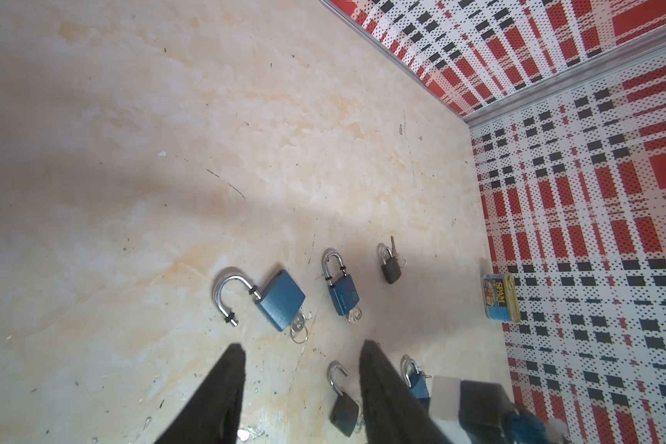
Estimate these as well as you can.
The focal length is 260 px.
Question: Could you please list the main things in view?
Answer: Padlocks, keys, a small blue and yellow item, gripper fingers, patterned panels

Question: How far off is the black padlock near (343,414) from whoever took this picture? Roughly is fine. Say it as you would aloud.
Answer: two hundred ninety-one millimetres

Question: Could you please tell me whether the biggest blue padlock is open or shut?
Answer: Open

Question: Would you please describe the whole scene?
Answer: Several blue and dark padlocks lie scattered on a cream, marbled surface, some with keys attached. Red, white and black patterned panels border the surface on the right, with a small blue and yellow item beside them. Dark gripper fingers reach in from the bottom of the view.

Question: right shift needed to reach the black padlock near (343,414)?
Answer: yes

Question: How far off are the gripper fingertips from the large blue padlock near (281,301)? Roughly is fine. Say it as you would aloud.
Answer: one hundred seventy-nine millimetres

